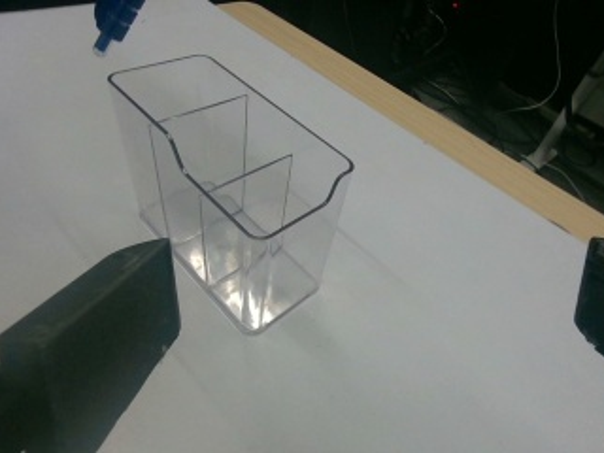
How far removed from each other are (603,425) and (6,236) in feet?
1.219

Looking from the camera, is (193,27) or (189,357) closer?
(189,357)

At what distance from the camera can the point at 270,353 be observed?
0.752 feet

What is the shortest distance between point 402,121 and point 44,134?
13.35 inches

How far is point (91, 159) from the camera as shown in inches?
12.61

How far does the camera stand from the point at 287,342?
235 mm

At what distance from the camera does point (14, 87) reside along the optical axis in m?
0.368

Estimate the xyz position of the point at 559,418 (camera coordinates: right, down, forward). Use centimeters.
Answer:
(14.7, 11.0, 22.1)

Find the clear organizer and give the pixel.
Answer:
[231, 218]

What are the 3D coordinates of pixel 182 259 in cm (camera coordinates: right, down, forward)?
(-7.2, 2.0, 25.5)

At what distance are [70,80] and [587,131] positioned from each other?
1902 millimetres

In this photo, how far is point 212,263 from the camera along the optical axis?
21.8 centimetres

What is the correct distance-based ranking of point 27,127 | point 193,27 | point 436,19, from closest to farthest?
point 27,127, point 193,27, point 436,19

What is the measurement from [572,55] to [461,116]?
17.57 inches

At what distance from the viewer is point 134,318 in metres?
0.074

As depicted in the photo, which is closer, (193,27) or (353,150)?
(353,150)

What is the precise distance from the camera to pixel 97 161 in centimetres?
31.9

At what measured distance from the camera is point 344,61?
1.762 ft
